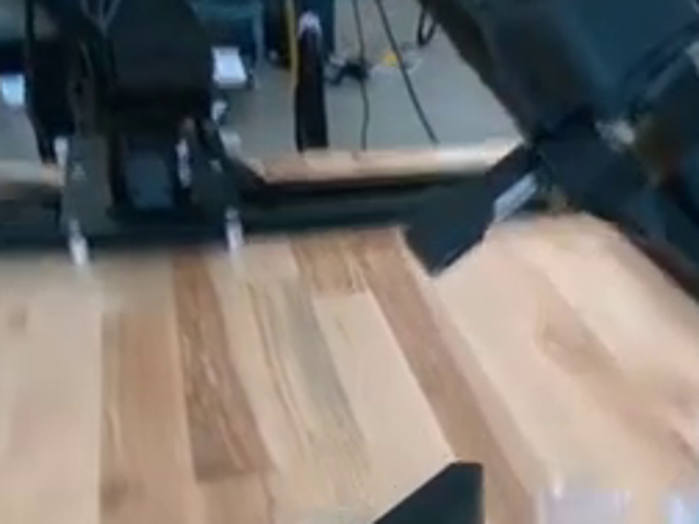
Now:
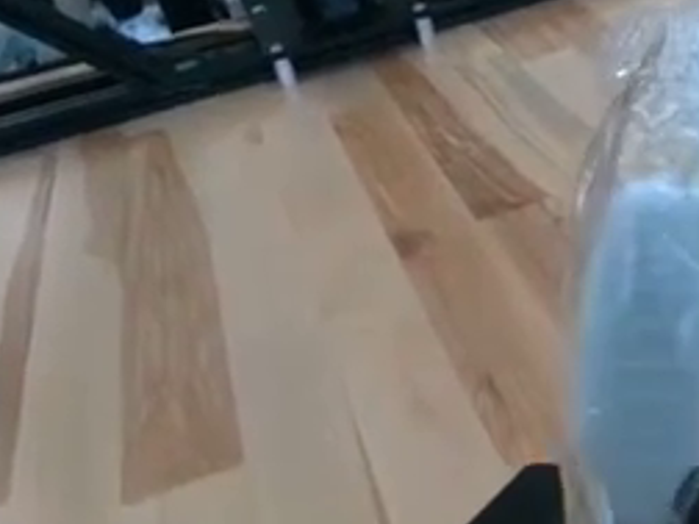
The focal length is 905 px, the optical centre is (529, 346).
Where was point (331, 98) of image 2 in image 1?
[116, 288]
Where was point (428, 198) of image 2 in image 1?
[159, 441]
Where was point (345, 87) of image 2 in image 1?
[135, 277]
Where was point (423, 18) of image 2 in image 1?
[233, 224]
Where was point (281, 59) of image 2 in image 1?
[77, 237]
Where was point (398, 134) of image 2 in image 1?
[161, 353]
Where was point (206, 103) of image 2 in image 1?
out of view
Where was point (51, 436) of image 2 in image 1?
out of view
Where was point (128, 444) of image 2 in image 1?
out of view
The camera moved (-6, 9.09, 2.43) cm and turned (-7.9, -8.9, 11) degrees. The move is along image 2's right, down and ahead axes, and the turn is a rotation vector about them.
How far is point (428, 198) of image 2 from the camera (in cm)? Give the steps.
Match in image 1: (159, 441)
Lens distortion: small
Without the rotation = (159, 441) rotated by (7.9, 8.9, -11) degrees = (328, 367)
Shift in y = 367 - 198 = 169 px
Pixels from centre = 367 - 346 = 21 px
Depth = (focal length × move down - pixels from centre × move ahead) / shift = (905 × 9.09 - 21 × 2.43) / 169 = (8226.45 - 51.03) / 169 = 8175.42 / 169 = 48.4 cm
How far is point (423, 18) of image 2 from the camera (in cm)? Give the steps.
Match in image 1: (233, 224)
Lens distortion: small
Without the rotation = (233, 224) rotated by (7.9, 8.9, -11) degrees = (347, 147)
Shift in y = 147 - 18 = 129 px
Pixels from centre = 147 - 346 = -199 px
Depth = (focal length × move down - pixels from centre × move ahead) / shift = (905 × 9.09 - (-199) × 2.43) / 129 = (8226.45 - (-483.57)) / 129 = 8710.02 / 129 = 67.5 cm
